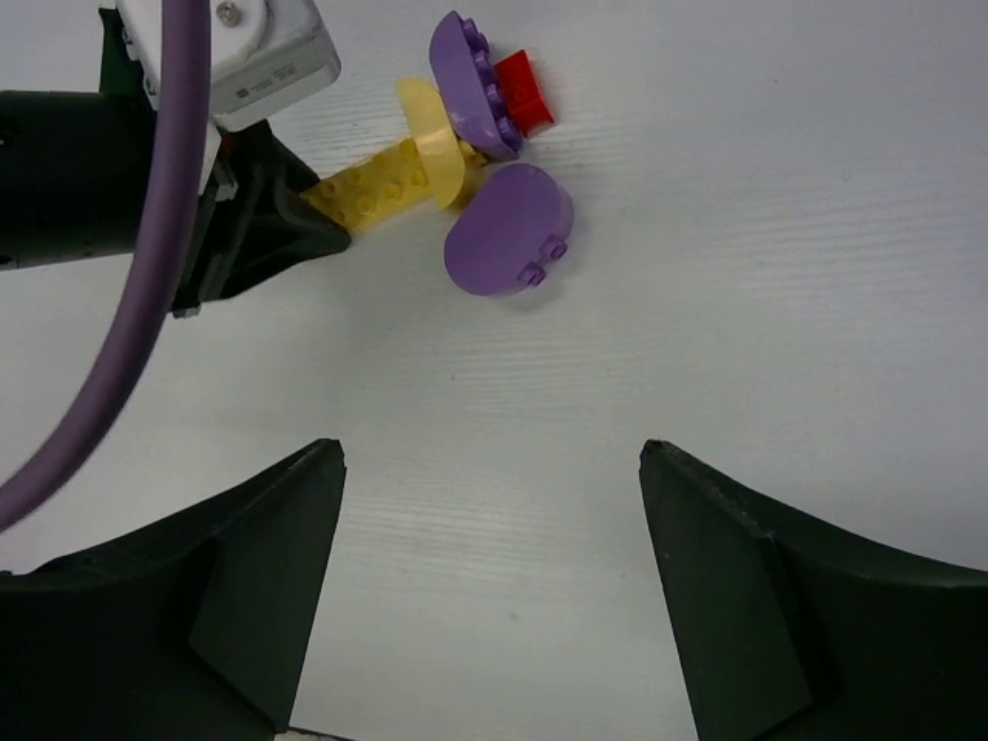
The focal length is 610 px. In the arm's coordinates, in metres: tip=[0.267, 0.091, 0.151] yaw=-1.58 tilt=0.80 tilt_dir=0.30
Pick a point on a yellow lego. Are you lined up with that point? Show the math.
Yellow lego: pixel (372, 192)
Where the gripper would land if lowered vertically: (589, 381)
Offset right in the picture ≈ -0.107 m
Offset up in the picture ≈ 0.094 m
Picture right, in the arm's axes = (cos(yaw), sin(yaw)) = (cos(-1.58), sin(-1.58)) = (-0.009, -1.000)
Picture up, in the arm's axes = (-sin(yaw), cos(yaw)) = (1.000, -0.009)
Move = offset right * picture right + offset up * picture up = -0.107 * (-0.009, -1.000) + 0.094 * (1.000, -0.009) = (0.095, 0.106) m
New position = tip + move = (0.267, 0.091) + (0.095, 0.106) = (0.362, 0.197) m
Distance to move = sqrt(0.095^2 + 0.106^2) = 0.142 m
Lined up (within 0.02 m)? 0.142 >= 0.02, so no
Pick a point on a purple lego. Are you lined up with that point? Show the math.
Purple lego: pixel (502, 246)
Where the gripper would land if lowered vertically: (589, 381)
Offset right in the picture ≈ -0.035 m
Offset up in the picture ≈ 0.063 m
Picture right, in the arm's axes = (cos(yaw), sin(yaw)) = (cos(-1.58), sin(-1.58)) = (-0.009, -1.000)
Picture up, in the arm's axes = (-sin(yaw), cos(yaw)) = (1.000, -0.009)
Move = offset right * picture right + offset up * picture up = -0.035 * (-0.009, -1.000) + 0.063 * (1.000, -0.009) = (0.063, 0.034) m
New position = tip + move = (0.267, 0.091) + (0.063, 0.034) = (0.330, 0.125) m
Distance to move = sqrt(0.063^2 + 0.034^2) = 0.072 m
Lined up (within 0.02 m)? 0.072 >= 0.02, so no
